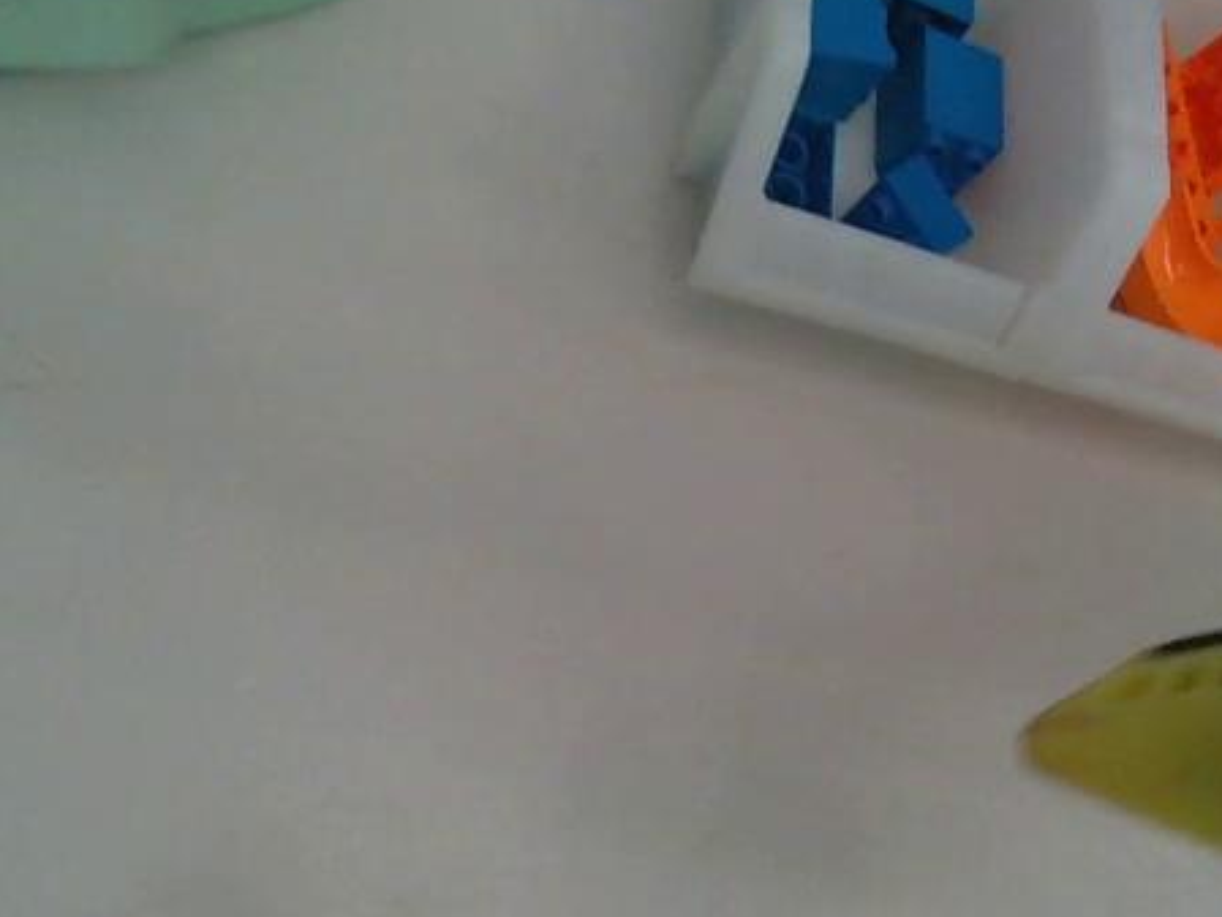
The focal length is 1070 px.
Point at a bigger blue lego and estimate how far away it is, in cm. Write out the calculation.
Position in the image: (943, 102)
Edge pixels: (880, 91), (1002, 128)
Span in pixels = √((1002 − 880)² + (128 − 91)²) = 127 px
True span ≈ 4.6 cm
Distance from the camera = focal length × true span / span in pixels = 1070 × 4.6 / 127 = 38.8 cm
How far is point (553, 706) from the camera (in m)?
0.292
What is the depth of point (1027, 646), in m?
0.359
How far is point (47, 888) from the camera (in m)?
0.239
